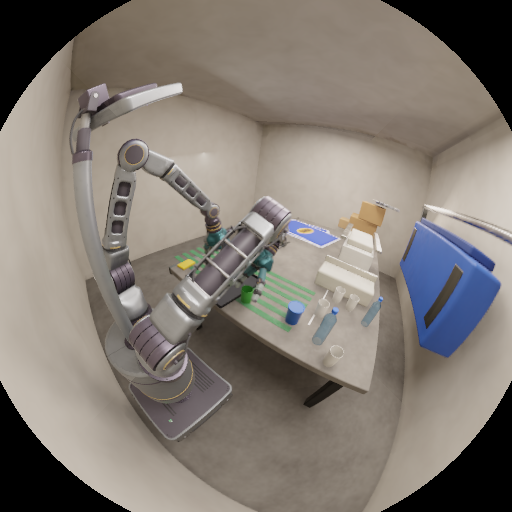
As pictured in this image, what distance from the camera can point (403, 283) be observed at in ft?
8.36

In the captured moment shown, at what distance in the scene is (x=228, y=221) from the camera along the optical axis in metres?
4.41

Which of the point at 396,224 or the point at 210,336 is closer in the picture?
the point at 210,336

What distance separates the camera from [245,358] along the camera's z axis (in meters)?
1.45

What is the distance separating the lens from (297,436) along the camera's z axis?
2.536ft

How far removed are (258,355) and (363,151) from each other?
4.21 metres

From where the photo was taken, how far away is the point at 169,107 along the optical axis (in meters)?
1.87

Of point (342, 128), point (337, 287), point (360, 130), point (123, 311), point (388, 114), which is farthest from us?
point (342, 128)

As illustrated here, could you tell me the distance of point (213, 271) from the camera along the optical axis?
40.1 cm

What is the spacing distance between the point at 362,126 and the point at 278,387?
431.5 cm

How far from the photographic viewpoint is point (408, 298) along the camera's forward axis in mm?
2071

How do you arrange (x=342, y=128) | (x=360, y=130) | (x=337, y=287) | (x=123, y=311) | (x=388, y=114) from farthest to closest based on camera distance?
(x=342, y=128) > (x=360, y=130) > (x=388, y=114) > (x=337, y=287) > (x=123, y=311)

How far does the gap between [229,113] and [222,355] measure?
172.87 inches

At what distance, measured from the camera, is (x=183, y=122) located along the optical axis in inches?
88.39

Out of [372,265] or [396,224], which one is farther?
[396,224]

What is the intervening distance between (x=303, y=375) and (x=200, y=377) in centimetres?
95.2

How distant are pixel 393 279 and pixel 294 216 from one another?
300.8cm

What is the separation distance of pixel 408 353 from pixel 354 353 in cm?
165.0

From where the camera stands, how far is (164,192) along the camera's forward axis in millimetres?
2649

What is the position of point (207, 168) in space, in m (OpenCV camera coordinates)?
(-1.020, -1.839, 3.186)

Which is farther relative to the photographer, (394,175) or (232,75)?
(394,175)

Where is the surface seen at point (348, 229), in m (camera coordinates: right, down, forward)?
(0.949, -0.272, 1.571)

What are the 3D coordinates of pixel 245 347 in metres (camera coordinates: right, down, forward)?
(-0.106, 0.925, 1.563)
